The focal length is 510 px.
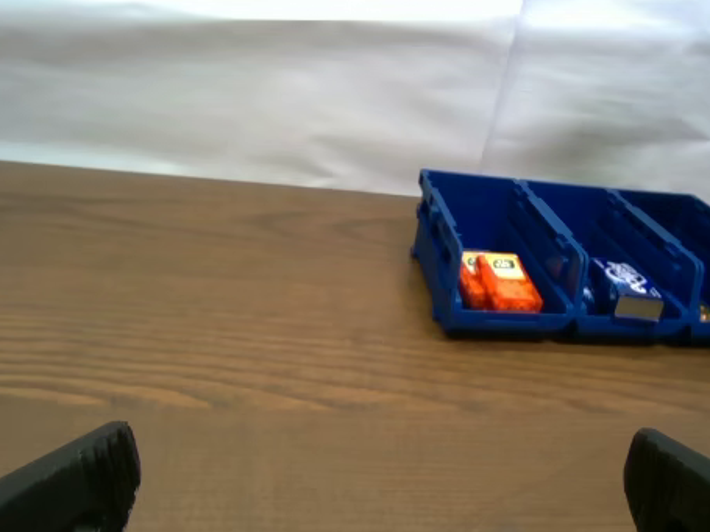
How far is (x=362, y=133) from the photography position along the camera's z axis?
0.557 metres

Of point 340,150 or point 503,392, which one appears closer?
point 503,392

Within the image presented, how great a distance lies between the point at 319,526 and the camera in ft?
0.830

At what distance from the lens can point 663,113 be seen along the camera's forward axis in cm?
56.1

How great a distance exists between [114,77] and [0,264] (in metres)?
0.227

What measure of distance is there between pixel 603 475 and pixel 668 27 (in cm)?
46.8

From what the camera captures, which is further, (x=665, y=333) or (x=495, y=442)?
(x=665, y=333)

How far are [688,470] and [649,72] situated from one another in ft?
1.931

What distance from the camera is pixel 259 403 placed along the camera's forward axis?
12.43 inches

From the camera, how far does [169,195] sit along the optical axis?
540mm

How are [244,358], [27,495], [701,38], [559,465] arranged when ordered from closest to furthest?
[27,495]
[559,465]
[244,358]
[701,38]

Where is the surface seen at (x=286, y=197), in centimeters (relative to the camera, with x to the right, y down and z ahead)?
(-7.7, -7.7, 57.4)

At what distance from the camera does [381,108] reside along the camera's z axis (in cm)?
54.4

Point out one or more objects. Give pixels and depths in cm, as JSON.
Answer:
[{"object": "white backdrop", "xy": [197, 83], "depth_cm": 52.7}, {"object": "tray", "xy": [437, 286], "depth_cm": 39.7}]

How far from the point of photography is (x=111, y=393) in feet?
1.011

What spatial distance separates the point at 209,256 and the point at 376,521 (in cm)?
27.6

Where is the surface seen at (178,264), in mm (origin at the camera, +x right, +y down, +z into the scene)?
(-149, -1, 434)

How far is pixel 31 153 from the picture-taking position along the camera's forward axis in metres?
0.559
